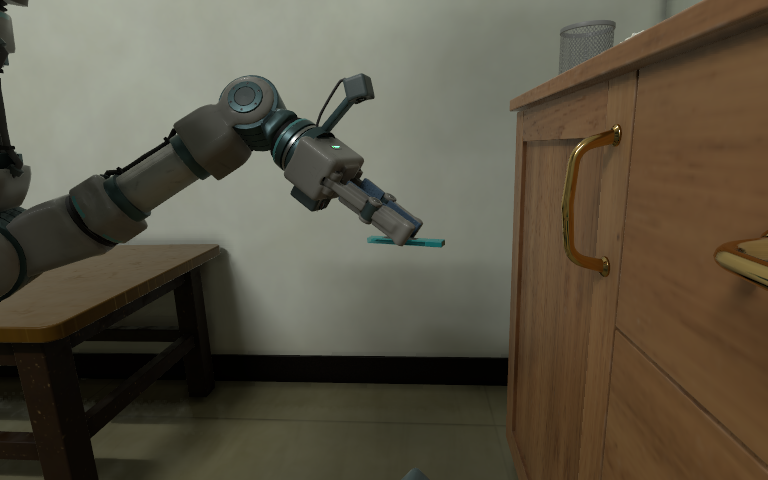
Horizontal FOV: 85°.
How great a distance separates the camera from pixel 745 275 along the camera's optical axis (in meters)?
0.18

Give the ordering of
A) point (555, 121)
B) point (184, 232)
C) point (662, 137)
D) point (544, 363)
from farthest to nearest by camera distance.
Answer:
point (184, 232) > point (544, 363) > point (555, 121) > point (662, 137)

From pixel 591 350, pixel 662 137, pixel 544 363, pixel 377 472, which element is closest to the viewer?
pixel 662 137

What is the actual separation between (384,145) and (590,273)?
0.78m

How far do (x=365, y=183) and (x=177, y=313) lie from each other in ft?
3.20

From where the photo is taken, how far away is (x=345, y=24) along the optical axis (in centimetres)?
110.1

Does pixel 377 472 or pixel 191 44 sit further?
pixel 191 44

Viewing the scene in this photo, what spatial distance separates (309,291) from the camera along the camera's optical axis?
50.08 inches

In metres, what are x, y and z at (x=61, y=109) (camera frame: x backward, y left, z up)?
(-1.215, 0.932, 0.377)

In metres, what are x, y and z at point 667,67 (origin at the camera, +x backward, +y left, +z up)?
(-0.312, -0.211, 0.128)

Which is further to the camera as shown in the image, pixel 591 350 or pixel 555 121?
pixel 555 121

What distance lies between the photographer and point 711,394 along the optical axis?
26.9cm

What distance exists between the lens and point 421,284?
1.24m

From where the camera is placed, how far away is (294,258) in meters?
1.25

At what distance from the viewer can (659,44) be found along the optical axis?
0.30m

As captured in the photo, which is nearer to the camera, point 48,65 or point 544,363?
point 544,363

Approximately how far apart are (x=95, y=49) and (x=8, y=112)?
0.34m

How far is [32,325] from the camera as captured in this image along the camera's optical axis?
26.77 inches

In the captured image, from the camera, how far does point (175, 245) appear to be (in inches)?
48.98

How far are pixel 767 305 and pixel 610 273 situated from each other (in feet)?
0.61

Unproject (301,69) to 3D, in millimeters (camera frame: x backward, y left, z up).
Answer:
(-1135, 223, 461)

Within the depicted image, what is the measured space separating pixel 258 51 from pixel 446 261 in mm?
776

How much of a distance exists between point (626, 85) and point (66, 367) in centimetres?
96.2
